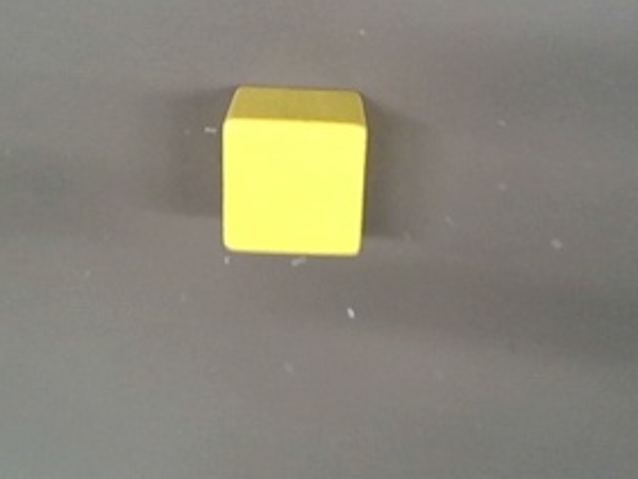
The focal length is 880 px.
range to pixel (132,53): 34 cm.
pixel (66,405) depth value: 41 cm.
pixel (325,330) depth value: 39 cm.
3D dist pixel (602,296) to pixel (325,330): 12 cm.
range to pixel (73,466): 42 cm.
